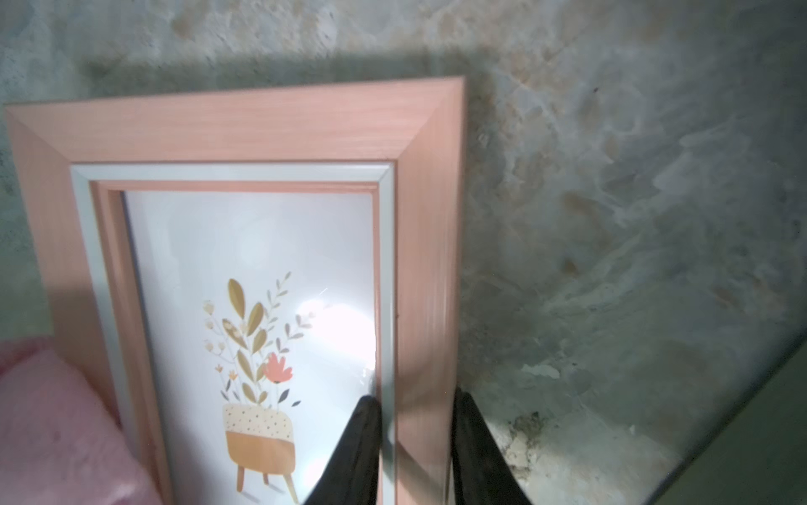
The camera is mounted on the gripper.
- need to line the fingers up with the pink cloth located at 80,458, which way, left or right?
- Hmm, left.
